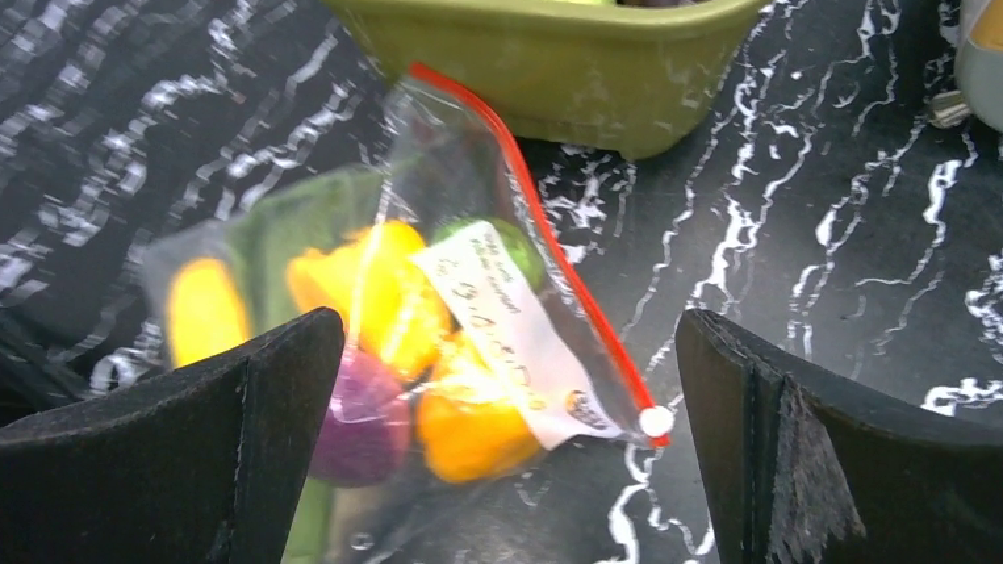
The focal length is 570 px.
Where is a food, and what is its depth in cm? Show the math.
Location: (208, 317)
Opposite edges: (166, 321), (238, 294)
Size in pixels = √((238 − 166)² + (321 − 294)²) = 77 px
Real size ≈ 4.1 cm
Depth = focal length × real size / size in pixels = 570 × 4.1 / 77 = 30.4 cm
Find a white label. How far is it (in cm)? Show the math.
Location: (471, 268)
Opposite edges: (449, 238), (574, 435)
Size in pixels = √((574 − 449)² + (435 − 238)²) = 233 px
Real size ≈ 12.1 cm
Depth = focal length × real size / size in pixels = 570 × 12.1 / 233 = 29.6 cm
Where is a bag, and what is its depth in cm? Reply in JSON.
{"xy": [487, 372], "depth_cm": 27.9}
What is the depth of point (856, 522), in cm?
7.0
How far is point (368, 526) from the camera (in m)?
0.33
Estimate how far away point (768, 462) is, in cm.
9.5
